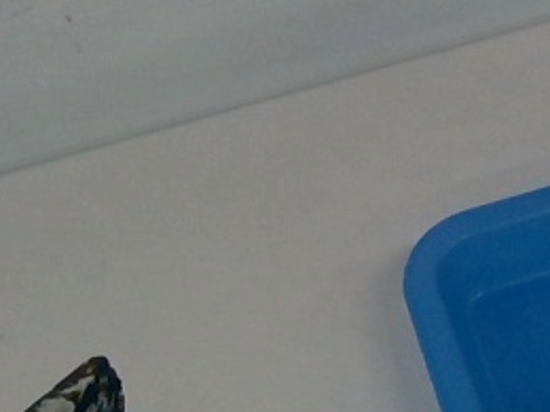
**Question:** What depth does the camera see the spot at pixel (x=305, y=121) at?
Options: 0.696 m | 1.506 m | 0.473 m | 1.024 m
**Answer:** 0.473 m

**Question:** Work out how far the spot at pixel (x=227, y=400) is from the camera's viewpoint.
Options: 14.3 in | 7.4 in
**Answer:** 14.3 in

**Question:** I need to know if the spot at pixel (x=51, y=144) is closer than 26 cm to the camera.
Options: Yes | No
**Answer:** No

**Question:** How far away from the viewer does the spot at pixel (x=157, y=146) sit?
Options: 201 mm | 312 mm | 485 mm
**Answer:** 485 mm

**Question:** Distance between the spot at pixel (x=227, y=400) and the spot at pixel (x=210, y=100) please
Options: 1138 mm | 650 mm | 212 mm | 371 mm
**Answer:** 212 mm

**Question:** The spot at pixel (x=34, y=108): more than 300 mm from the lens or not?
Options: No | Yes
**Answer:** Yes

